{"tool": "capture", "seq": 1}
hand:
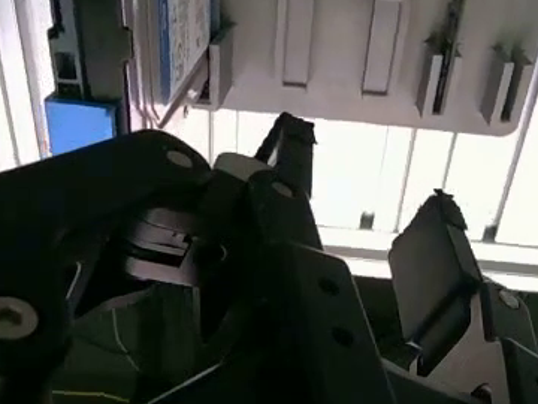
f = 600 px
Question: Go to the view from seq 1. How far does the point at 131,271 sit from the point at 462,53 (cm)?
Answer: 25.4

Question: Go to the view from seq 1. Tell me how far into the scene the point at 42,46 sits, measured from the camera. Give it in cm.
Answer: 34.1

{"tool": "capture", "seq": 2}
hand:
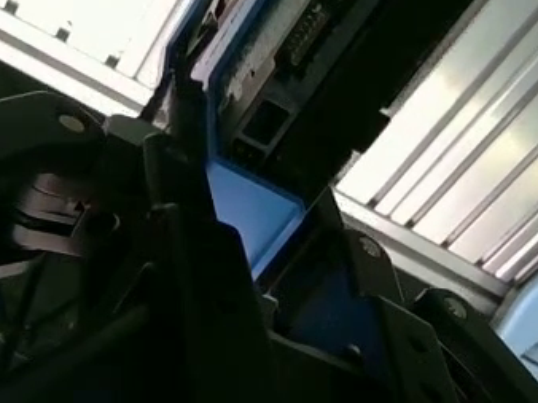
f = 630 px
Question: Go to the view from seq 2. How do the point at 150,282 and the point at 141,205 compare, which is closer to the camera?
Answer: point at 150,282

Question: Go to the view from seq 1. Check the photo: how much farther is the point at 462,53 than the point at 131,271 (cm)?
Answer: 20.1

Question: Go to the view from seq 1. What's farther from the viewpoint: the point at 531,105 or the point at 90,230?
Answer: point at 531,105

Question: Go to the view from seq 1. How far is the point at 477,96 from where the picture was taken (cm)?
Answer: 31.7

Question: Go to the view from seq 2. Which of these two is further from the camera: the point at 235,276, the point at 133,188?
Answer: point at 133,188

